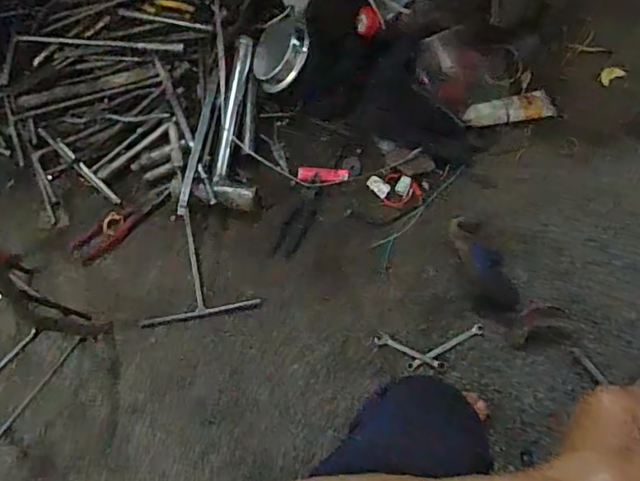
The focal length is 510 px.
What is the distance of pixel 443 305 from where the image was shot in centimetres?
84.0

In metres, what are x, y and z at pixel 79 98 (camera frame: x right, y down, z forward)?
(-0.443, -0.262, 0.946)

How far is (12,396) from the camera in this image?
2.562 feet

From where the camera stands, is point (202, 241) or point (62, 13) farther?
point (62, 13)

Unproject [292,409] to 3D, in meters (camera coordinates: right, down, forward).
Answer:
(-0.043, 0.270, 0.819)

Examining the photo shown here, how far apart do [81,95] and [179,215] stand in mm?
321

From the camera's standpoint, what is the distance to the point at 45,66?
945 mm

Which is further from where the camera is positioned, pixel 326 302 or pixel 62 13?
pixel 62 13

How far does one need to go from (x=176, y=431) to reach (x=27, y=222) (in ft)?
1.468

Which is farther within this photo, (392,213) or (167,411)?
(392,213)

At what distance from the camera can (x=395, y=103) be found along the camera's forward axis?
905mm

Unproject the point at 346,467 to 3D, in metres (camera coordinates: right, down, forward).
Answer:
(0.040, 0.346, 0.786)

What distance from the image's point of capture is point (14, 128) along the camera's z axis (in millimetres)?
923

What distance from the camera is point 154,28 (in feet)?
3.142

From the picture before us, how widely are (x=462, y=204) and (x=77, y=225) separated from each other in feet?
2.195

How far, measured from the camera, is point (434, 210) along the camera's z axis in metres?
0.889

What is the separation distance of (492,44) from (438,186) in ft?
0.885

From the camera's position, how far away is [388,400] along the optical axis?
812 mm

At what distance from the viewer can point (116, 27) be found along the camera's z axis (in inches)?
37.84

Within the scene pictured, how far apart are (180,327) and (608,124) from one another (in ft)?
2.733

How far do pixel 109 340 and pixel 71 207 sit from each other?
249mm
